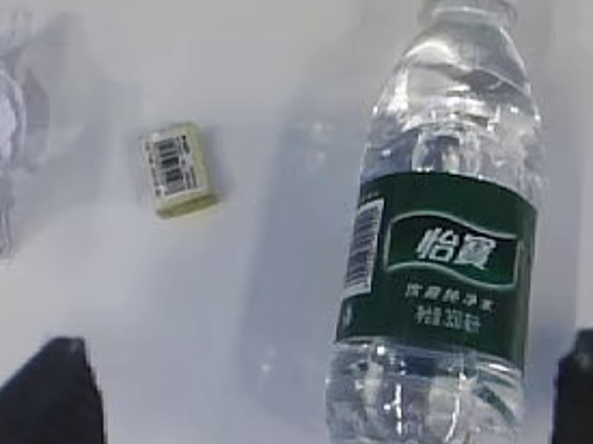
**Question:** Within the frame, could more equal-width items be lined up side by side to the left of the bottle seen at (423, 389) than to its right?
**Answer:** Yes

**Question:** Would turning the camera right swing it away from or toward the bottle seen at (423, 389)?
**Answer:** Toward

